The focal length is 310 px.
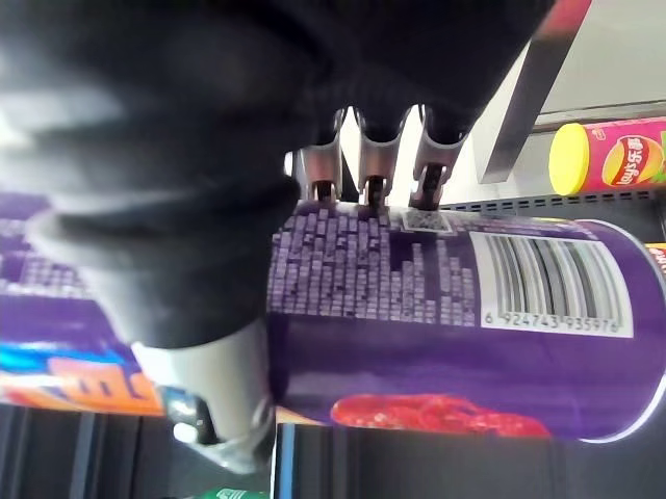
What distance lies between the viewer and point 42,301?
0.086 meters

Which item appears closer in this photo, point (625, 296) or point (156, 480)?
point (625, 296)

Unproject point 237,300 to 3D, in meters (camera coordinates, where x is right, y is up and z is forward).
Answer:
(-0.017, -0.008, 0.062)

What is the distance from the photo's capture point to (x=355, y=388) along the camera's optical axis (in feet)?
0.285

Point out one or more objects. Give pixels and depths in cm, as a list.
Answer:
- can (468, 312): 8.7 cm

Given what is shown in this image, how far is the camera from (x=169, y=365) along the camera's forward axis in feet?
0.208

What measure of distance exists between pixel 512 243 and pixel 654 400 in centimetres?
6.0

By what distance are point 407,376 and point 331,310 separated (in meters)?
0.027

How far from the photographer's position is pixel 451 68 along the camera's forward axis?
0.221 ft

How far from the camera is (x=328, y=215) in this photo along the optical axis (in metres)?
0.105

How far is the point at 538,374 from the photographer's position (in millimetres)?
85

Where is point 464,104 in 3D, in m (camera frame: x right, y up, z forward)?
(0.035, 0.039, 0.079)

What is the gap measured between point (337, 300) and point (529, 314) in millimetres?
53

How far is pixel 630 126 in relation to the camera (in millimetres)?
301

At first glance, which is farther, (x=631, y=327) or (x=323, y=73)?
(x=631, y=327)

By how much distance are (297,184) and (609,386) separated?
0.336 feet

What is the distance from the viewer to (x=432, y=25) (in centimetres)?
5.6
